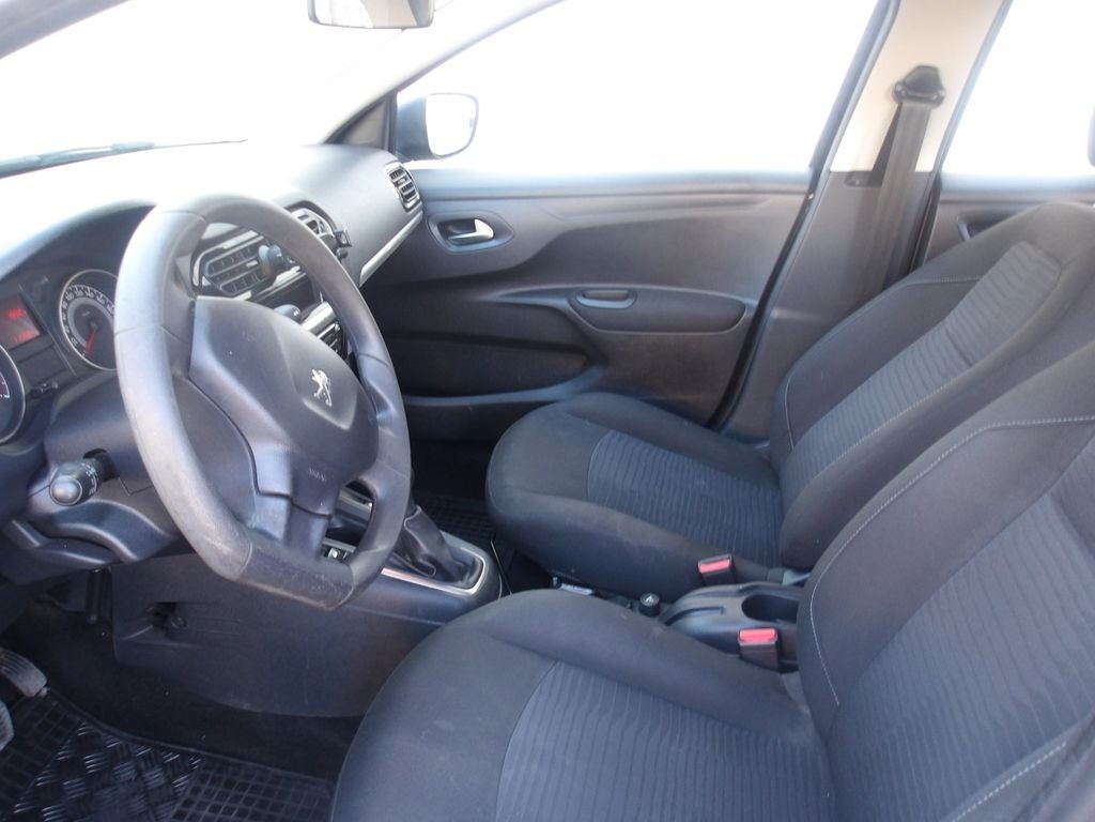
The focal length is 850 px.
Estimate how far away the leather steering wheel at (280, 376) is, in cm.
76.9
